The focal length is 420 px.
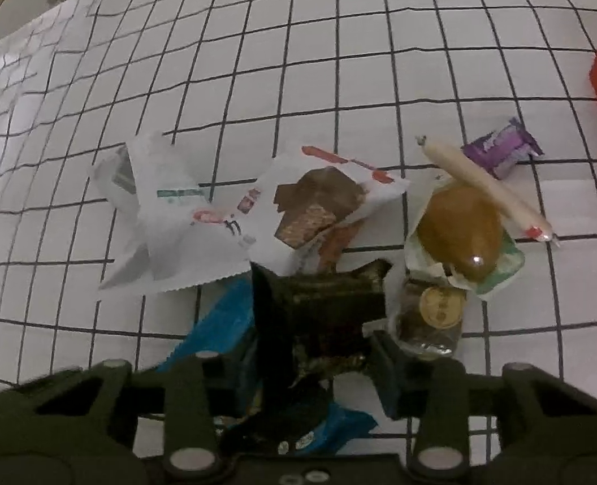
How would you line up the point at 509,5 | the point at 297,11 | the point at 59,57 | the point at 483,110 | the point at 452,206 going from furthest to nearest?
the point at 59,57 > the point at 297,11 > the point at 509,5 > the point at 483,110 > the point at 452,206

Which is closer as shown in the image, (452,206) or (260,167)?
(452,206)

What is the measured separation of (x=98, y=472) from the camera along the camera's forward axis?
5.0 centimetres

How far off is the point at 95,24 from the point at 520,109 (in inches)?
16.92

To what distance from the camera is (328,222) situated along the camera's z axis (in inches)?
8.00

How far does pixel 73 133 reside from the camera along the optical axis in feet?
1.070

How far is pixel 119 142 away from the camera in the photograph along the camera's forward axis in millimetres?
303

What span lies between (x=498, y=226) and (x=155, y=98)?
0.267m

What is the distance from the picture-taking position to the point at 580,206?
19.7 cm

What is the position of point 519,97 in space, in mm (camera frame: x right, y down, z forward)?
(139, -93, 231)

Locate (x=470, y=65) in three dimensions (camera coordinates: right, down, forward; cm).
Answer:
(11.4, -11.9, 24.8)

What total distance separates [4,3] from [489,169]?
84.8 centimetres

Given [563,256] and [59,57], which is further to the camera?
[59,57]

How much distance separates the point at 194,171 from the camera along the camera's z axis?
27.1cm

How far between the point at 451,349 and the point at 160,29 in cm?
36.3

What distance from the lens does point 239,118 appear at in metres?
0.278

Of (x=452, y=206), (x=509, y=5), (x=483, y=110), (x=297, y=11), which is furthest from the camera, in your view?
(x=297, y=11)

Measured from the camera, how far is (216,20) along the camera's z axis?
330 mm

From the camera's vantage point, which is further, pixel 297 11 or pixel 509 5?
pixel 297 11

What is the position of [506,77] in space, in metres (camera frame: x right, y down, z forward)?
(0.135, -0.109, 0.238)

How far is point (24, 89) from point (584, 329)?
0.547m

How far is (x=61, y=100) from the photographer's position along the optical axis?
351 millimetres

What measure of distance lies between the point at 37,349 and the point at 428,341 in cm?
25.8
